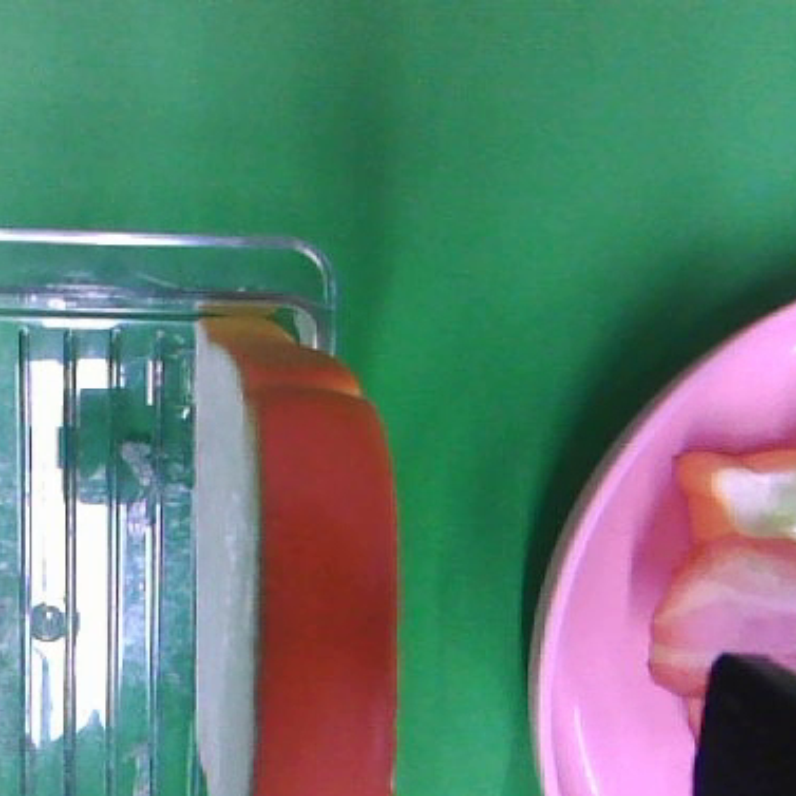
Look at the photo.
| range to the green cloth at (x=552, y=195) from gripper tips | 18.9 cm. |
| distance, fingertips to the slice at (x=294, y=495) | 3.3 cm. |
